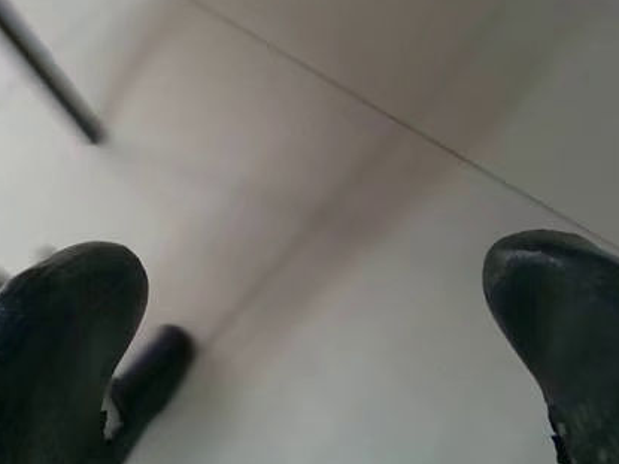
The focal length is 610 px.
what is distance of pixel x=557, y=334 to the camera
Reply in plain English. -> It's roughly 0.087 m from the lens.
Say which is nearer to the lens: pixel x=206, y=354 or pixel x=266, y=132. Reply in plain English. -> Pixel x=206, y=354, it seems.
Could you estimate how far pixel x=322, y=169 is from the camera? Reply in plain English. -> Depth: 0.838 m.
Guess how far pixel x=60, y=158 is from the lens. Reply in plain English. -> It's roughly 0.857 m from the lens.
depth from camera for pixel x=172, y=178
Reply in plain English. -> It's roughly 0.835 m from the lens.
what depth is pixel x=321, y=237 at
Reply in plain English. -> Depth: 0.811 m.
